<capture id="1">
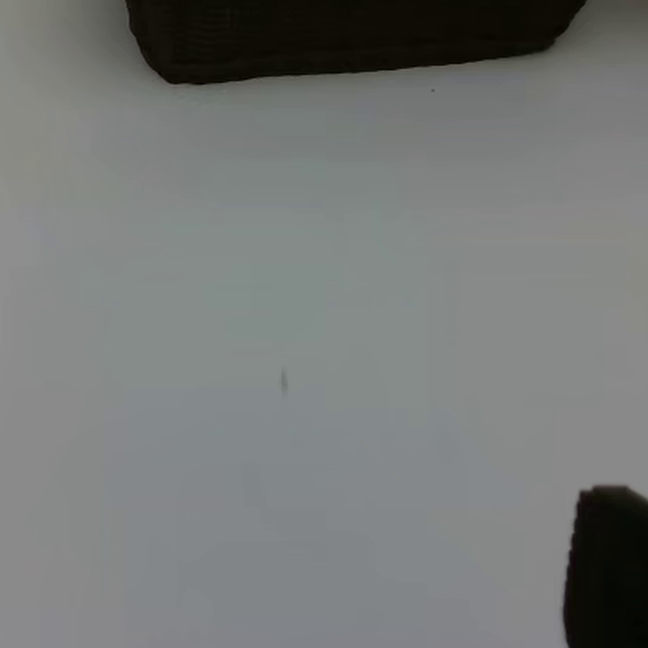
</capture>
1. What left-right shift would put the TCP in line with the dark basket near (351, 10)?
right: 6 centimeters
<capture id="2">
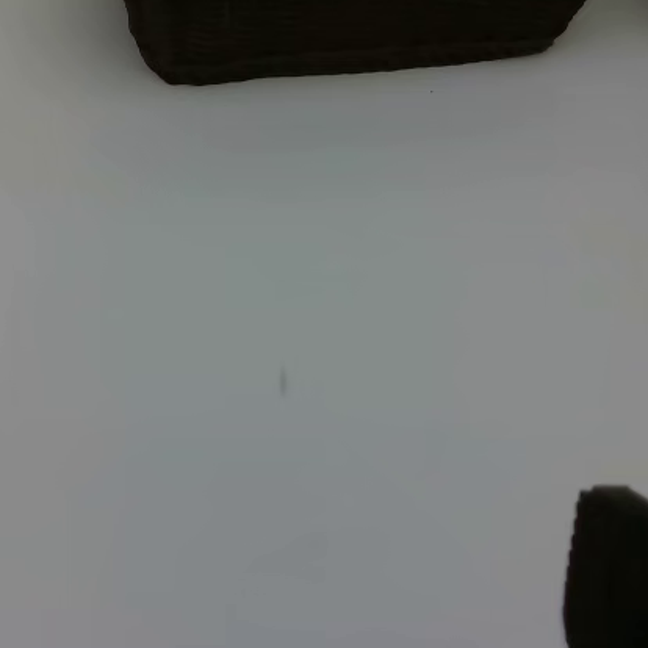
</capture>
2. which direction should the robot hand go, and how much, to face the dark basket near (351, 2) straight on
right: 6 centimeters, up: 2 centimeters
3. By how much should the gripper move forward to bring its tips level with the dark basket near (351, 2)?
about 39 centimeters
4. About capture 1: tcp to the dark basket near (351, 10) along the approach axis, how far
about 40 centimeters
